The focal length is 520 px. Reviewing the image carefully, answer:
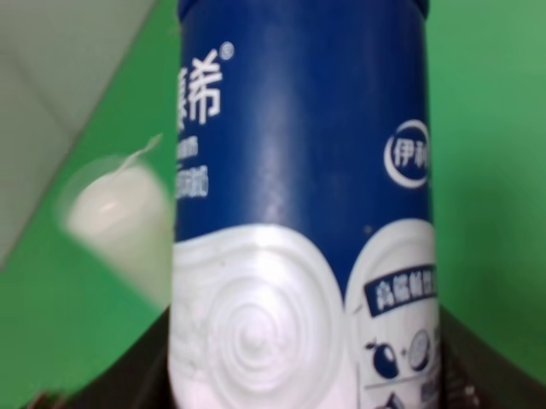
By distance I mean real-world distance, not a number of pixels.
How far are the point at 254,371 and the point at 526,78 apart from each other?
1.019ft

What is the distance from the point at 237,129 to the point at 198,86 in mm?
11

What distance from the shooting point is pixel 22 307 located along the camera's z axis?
1.167 feet

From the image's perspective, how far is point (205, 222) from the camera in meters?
0.080

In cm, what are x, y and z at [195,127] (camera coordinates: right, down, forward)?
(-1.2, -1.2, 8.3)

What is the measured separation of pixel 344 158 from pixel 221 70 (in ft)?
0.077

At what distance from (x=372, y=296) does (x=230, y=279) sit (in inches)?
0.84

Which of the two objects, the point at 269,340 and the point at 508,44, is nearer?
the point at 269,340

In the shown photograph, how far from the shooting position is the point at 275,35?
3.07 inches

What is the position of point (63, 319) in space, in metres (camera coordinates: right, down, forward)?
(-0.132, 0.075, 0.334)

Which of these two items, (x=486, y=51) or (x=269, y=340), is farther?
(x=486, y=51)

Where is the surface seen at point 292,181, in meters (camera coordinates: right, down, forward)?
(0.003, -0.003, 0.076)

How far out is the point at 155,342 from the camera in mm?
88

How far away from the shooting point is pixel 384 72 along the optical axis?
8.1 centimetres

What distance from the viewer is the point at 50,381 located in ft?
1.047

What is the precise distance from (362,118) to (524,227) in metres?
0.233

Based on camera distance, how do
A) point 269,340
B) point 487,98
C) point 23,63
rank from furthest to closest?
point 23,63, point 487,98, point 269,340

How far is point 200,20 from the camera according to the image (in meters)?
0.084

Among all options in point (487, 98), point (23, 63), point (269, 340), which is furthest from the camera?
point (23, 63)

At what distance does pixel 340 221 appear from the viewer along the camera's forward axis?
0.252 ft

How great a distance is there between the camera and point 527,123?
30.6cm

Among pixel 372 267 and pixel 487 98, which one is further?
pixel 487 98
